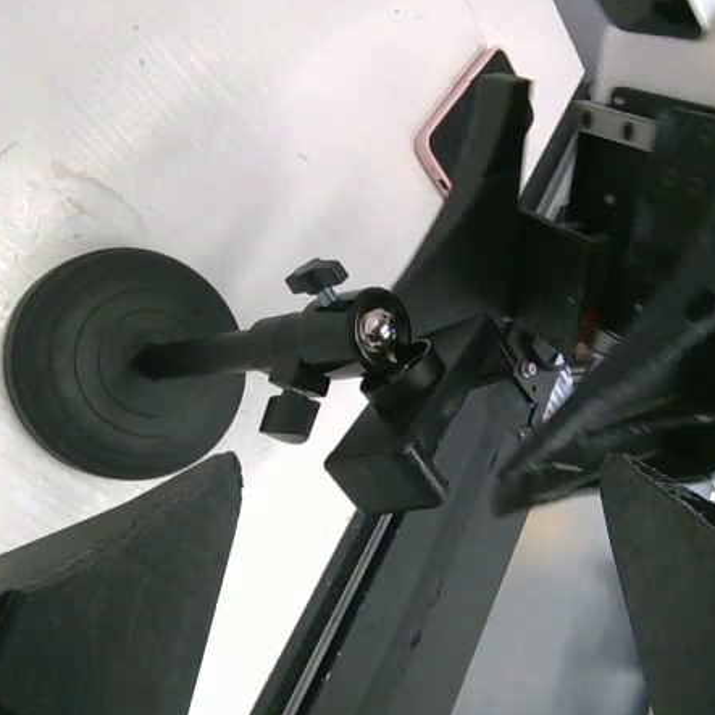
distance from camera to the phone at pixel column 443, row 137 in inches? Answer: 18.7 in
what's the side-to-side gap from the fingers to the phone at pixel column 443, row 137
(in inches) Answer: right by 0.5 in
